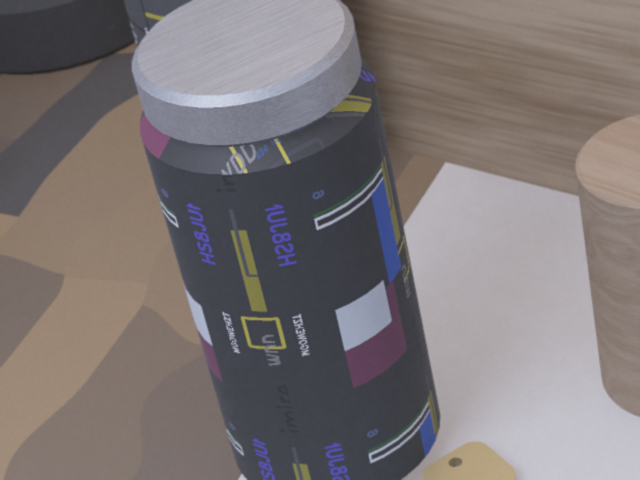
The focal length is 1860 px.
How much is the distance from the spot at x=94, y=285 to the jar @ x=289, y=236 in m? Reply in plain English. The segment joining the spot at x=94, y=285 and the jar @ x=289, y=236 has a length of 0.183 m.
the jar @ x=289, y=236 vs the spot at x=94, y=285, which is further away
Reply in plain English. When the jar @ x=289, y=236 and the spot at x=94, y=285 are compared by camera distance, the farther is the spot at x=94, y=285.
Where along the depth axis is the spot at x=546, y=71, counting from the camera in m? Reply in plain English. Along the camera's viewing axis, the spot at x=546, y=71 is 0.596 m out.
Please determine how far apart the spot at x=629, y=240 and the spot at x=275, y=272 are. Give it in m. Reply in plain English. From the spot at x=629, y=240 to the spot at x=275, y=272 it is 0.096 m.
How far into the scene is the spot at x=289, y=63, counting from the camera in m? Reply in plain English. From the look of it, the spot at x=289, y=63 is 0.449 m from the camera.
The spot at x=546, y=71 is how far from the spot at x=289, y=63 in m? Reply in plain English. Taking depth into account, the spot at x=289, y=63 and the spot at x=546, y=71 are 0.168 m apart.
Give the depth of the spot at x=441, y=77 relative to the camera. Give it in m. Reply in plain English. The range from the camera to the spot at x=441, y=77 is 0.627 m.
